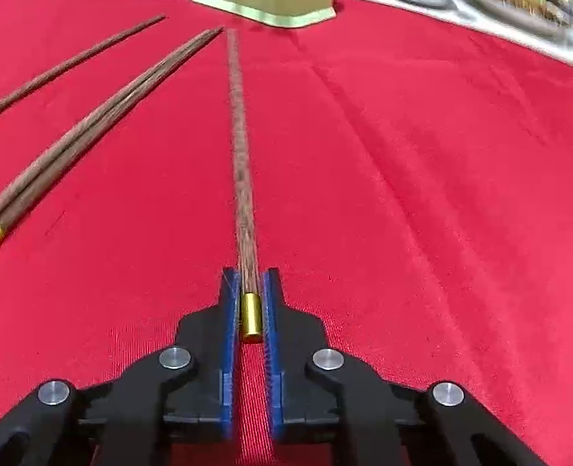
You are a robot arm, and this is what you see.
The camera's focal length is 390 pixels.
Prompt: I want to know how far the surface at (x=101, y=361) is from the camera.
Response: 4.5 inches.

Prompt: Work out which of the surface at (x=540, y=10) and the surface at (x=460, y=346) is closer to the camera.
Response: The surface at (x=460, y=346).

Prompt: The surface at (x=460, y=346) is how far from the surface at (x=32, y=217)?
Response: 7.2 inches.

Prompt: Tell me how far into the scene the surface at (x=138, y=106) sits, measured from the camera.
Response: 8.1 inches.

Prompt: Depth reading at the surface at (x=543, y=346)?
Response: 5.0 inches.

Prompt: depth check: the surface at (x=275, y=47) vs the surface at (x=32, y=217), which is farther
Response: The surface at (x=275, y=47).

